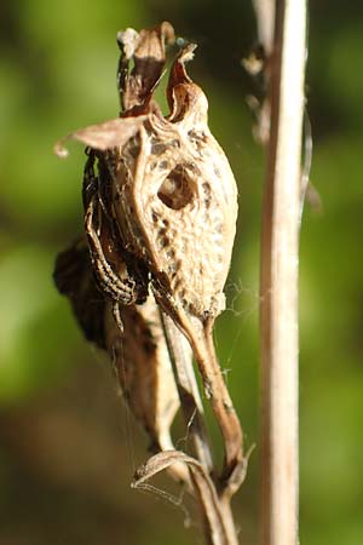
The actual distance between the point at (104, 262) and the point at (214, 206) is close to 5 mm.
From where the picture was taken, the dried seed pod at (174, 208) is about 55 mm away.
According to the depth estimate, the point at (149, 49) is 59 mm from the camera.
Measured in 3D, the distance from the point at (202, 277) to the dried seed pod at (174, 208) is 3 mm.
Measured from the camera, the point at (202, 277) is 55 mm away.
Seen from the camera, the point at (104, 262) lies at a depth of 55 mm.
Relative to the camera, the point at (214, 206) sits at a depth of 55 mm.
